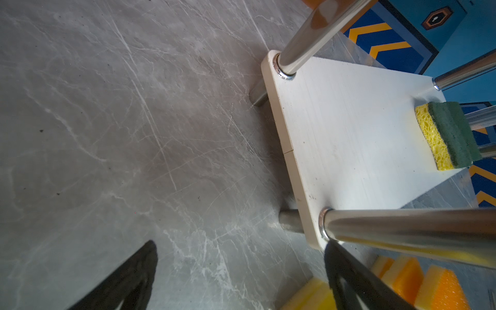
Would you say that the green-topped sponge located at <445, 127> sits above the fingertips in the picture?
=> Yes.
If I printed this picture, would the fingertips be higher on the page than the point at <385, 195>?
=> No.
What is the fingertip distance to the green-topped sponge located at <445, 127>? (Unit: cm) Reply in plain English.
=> 40.8 centimeters from the fingertips.
